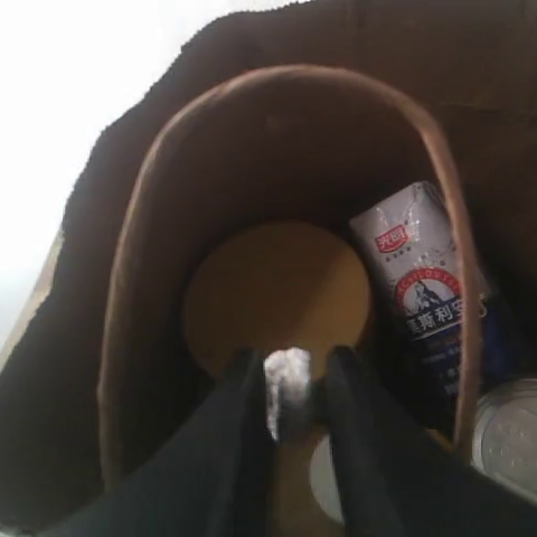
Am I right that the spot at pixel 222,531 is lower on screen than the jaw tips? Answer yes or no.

yes

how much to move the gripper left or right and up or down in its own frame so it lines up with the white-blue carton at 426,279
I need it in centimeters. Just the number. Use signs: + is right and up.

+6.6, -3.1

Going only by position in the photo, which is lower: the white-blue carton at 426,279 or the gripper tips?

the gripper tips

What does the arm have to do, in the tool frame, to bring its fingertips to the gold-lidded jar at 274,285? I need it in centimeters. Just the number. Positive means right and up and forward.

-0.4, -3.7, +14.0

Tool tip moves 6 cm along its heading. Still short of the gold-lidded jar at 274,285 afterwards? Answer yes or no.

yes

